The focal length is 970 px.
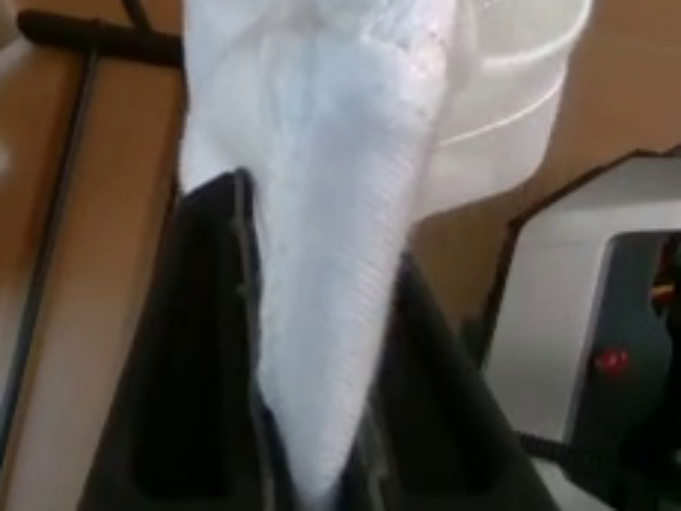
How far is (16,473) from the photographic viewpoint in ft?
4.238

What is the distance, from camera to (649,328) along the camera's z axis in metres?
1.116

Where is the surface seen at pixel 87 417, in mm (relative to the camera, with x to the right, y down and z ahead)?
(-350, 223, 1306)

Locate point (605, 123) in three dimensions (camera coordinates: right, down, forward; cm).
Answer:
(34.7, -17.8, 136.2)

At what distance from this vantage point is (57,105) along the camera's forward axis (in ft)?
4.519

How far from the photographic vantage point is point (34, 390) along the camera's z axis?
51.64 inches

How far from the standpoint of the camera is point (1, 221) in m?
1.348

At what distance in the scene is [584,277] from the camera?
3.579ft

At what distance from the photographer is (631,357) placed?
3.604 ft

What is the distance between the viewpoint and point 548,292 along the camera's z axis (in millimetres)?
1089

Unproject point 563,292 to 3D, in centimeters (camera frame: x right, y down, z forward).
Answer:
(23.3, 4.0, 108.9)

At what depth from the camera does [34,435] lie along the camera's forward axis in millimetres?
1301

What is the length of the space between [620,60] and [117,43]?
69.5 cm
